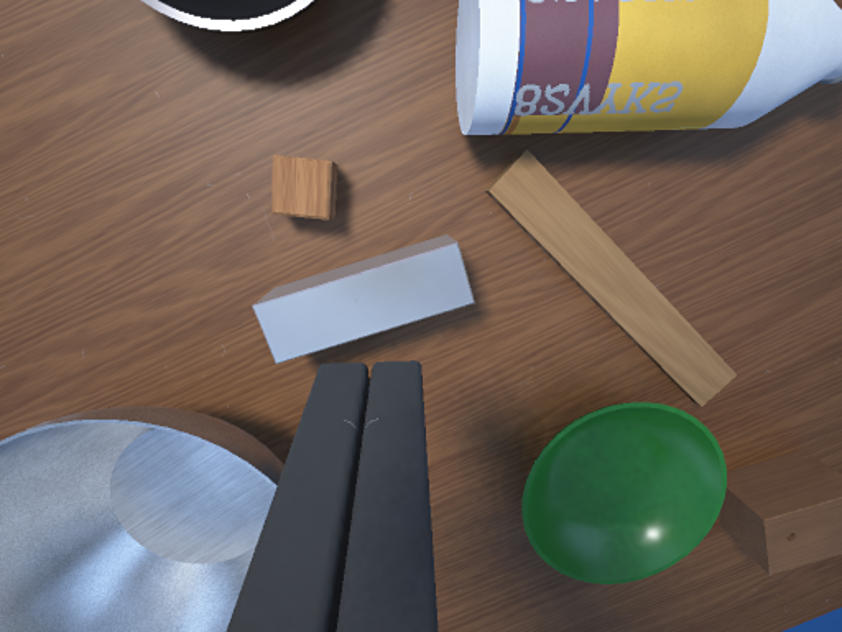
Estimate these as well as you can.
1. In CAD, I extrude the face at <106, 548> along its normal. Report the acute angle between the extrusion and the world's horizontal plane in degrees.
40 deg
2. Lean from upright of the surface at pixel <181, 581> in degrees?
41 deg
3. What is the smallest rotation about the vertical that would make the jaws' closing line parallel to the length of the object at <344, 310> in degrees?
15 deg
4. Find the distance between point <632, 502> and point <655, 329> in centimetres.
12.3 centimetres
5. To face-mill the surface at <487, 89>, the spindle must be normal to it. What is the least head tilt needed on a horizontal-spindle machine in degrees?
53 deg
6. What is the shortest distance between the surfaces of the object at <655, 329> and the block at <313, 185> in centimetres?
8.1 centimetres
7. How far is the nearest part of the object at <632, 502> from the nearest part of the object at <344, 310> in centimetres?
9.7 centimetres
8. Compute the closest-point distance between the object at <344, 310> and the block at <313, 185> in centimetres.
2.7 centimetres
